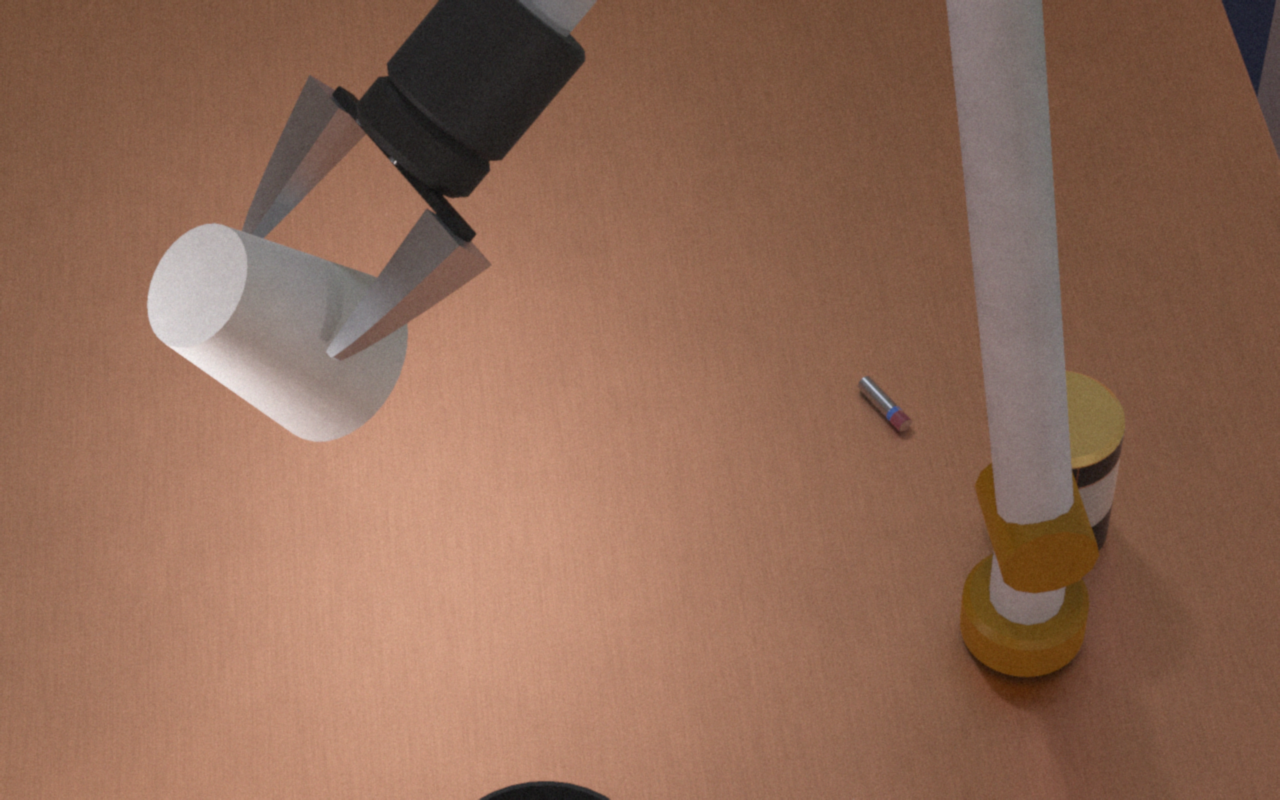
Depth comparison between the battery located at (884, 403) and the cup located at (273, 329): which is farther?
the battery
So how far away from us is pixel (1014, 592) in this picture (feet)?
~5.3 ft
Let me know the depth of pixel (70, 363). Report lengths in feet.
~6.0 ft
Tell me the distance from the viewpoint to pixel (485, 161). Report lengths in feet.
~4.4 ft
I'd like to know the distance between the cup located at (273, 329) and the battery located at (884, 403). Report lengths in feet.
~1.9 ft
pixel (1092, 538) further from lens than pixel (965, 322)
no
